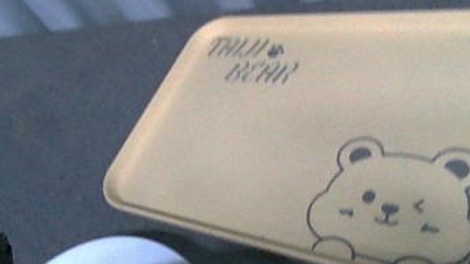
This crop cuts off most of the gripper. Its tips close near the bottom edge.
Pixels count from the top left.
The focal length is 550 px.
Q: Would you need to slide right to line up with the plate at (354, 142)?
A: Yes.
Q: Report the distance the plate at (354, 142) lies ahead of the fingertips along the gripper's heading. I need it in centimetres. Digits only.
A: 26.3
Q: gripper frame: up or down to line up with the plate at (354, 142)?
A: down
